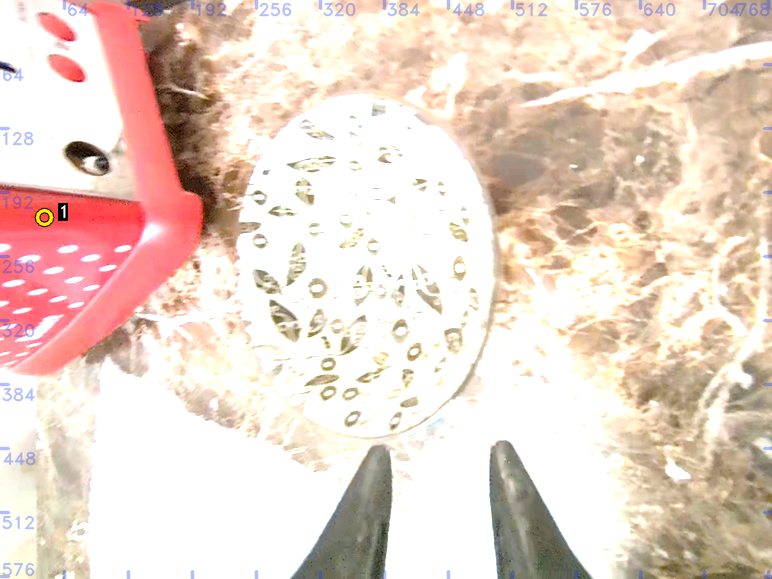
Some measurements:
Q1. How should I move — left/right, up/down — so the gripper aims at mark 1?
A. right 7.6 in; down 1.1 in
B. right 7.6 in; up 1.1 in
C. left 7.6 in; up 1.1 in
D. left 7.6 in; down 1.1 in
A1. C. left 7.6 in; up 1.1 in

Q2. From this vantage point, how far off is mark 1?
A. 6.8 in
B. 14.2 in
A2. A. 6.8 in

